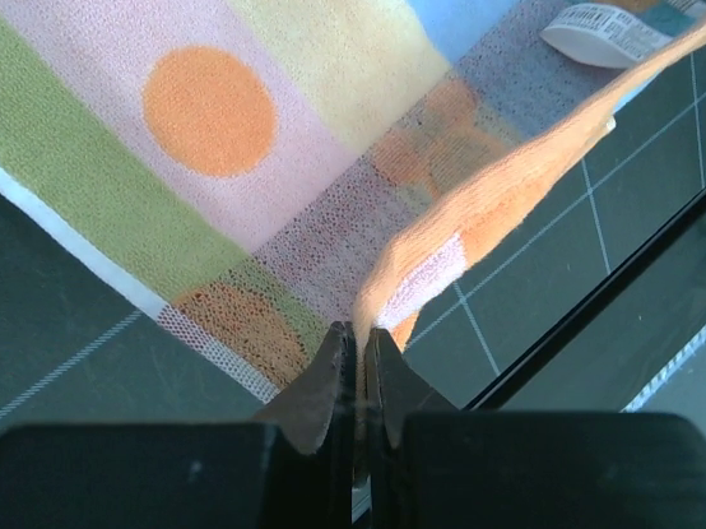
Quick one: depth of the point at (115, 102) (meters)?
0.171 m, roughly.
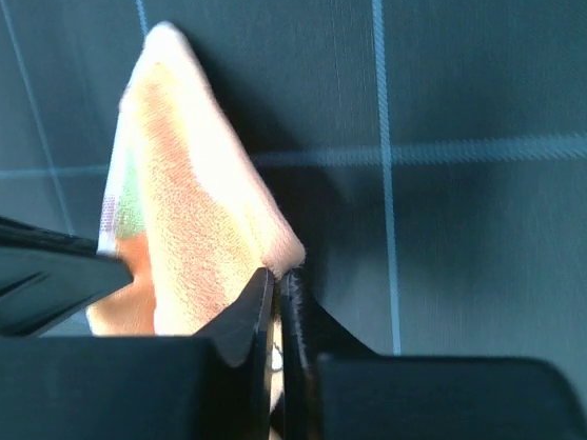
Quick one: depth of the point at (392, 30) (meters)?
0.126 m, roughly.
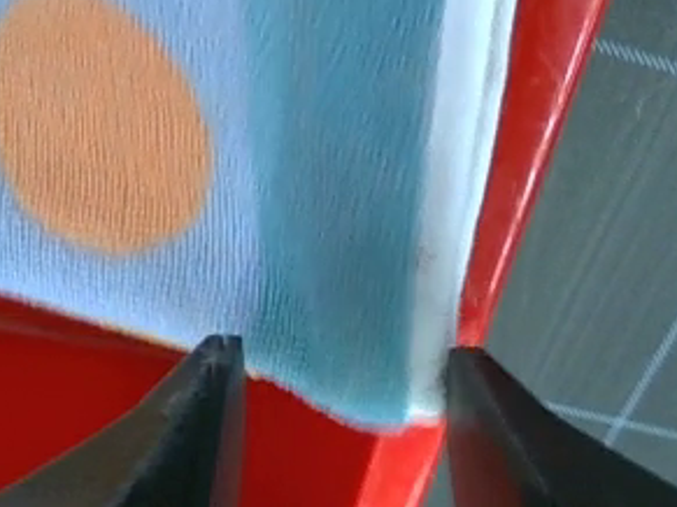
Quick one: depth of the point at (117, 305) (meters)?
0.154 m, roughly.
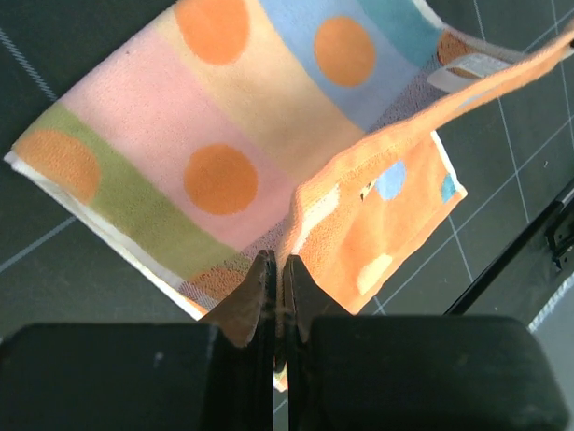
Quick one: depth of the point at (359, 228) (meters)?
0.290 m, roughly.
